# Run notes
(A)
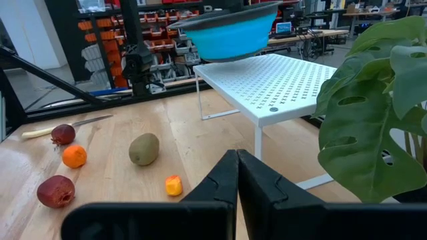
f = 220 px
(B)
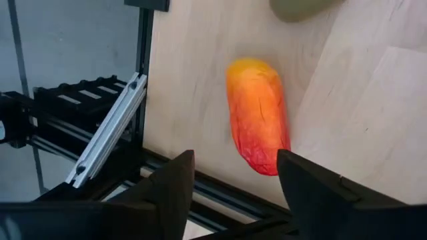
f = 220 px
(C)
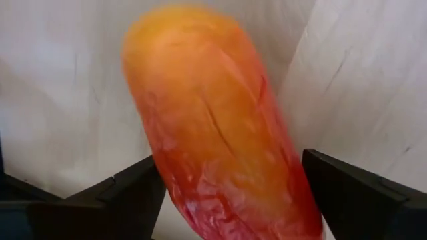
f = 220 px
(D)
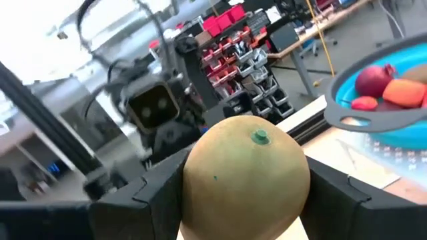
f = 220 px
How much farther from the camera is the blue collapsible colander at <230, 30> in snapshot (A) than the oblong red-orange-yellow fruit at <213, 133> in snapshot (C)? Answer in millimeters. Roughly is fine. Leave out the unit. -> 254
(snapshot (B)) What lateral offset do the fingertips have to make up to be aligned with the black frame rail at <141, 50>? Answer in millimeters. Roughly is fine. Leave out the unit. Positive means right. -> -101
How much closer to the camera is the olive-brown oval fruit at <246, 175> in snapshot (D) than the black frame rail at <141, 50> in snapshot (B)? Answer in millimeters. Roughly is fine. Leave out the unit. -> 192
